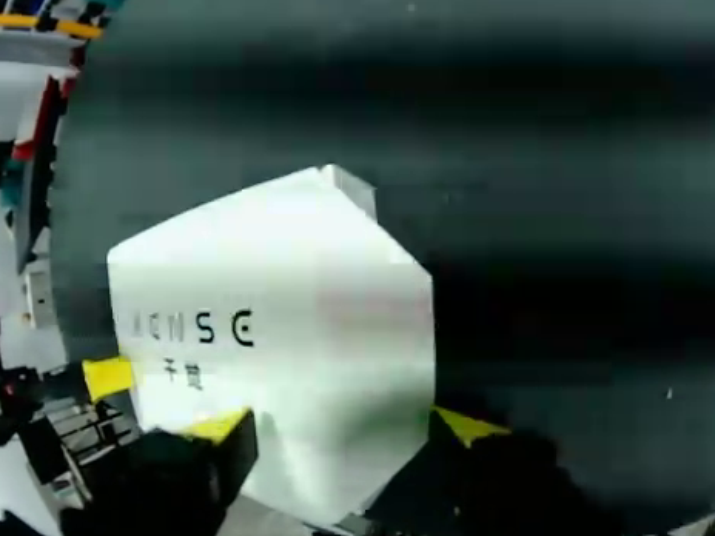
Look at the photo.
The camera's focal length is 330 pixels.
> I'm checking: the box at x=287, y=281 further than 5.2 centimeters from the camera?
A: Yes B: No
A
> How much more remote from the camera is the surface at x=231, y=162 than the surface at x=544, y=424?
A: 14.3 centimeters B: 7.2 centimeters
B
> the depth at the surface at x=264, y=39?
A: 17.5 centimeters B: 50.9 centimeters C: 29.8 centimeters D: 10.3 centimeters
A
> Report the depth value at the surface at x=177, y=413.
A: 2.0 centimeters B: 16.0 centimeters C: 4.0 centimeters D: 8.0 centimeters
B
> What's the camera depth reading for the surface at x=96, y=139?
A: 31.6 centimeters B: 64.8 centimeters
A
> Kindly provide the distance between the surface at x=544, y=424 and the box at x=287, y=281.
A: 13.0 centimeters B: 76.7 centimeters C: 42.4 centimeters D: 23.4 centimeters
A
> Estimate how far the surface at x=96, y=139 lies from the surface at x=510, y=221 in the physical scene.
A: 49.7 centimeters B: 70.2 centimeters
A
